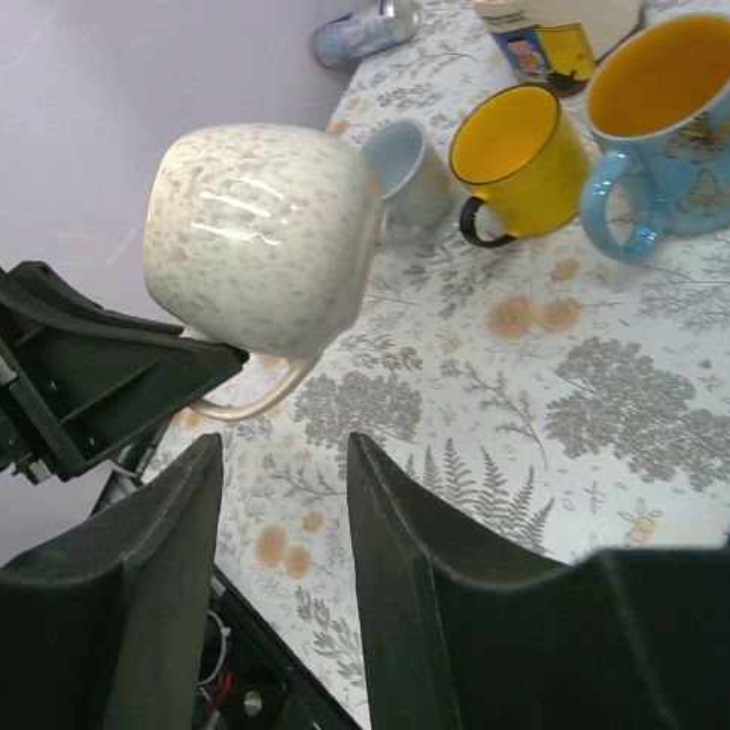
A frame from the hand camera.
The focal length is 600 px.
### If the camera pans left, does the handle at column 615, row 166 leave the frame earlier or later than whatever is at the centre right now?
Earlier.

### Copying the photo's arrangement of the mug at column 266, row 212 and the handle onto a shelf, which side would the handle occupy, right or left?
Right.

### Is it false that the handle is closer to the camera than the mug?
Yes.

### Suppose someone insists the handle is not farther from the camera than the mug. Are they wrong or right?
Wrong.

